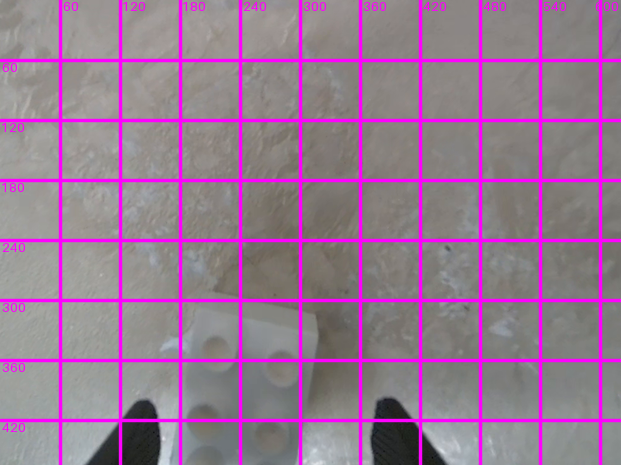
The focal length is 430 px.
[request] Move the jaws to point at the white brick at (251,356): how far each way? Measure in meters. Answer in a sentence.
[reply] Translate 0.004m left and 0.005m up.
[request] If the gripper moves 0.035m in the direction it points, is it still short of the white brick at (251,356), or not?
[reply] no
